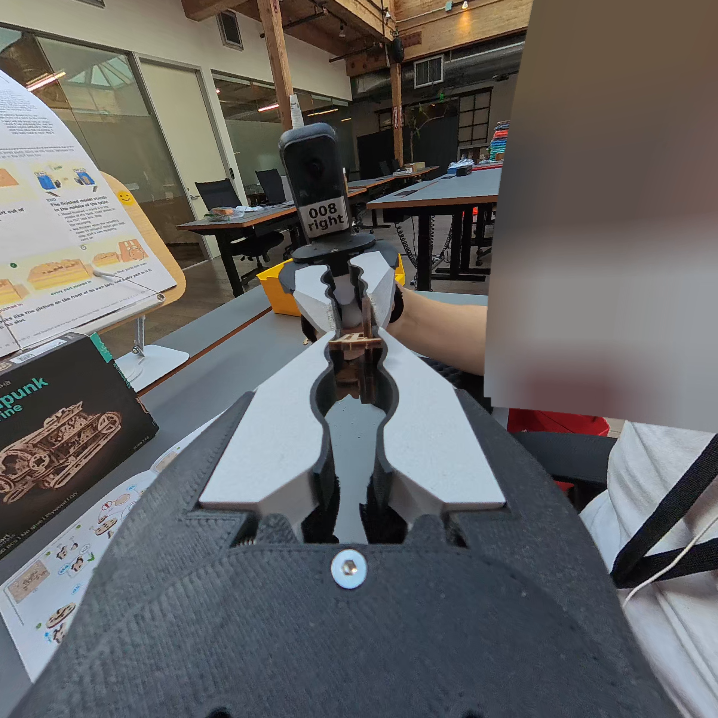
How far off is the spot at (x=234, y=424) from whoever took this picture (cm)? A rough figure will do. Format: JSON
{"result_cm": 8}
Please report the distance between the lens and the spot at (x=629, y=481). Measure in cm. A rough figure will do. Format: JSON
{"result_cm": 28}
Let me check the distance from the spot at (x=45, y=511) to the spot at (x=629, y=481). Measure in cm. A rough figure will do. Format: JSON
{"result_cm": 61}
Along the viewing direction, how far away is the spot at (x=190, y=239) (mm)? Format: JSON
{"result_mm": 4686}
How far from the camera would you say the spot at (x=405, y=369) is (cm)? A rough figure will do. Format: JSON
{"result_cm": 10}
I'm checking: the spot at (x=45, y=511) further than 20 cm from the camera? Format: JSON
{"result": true}
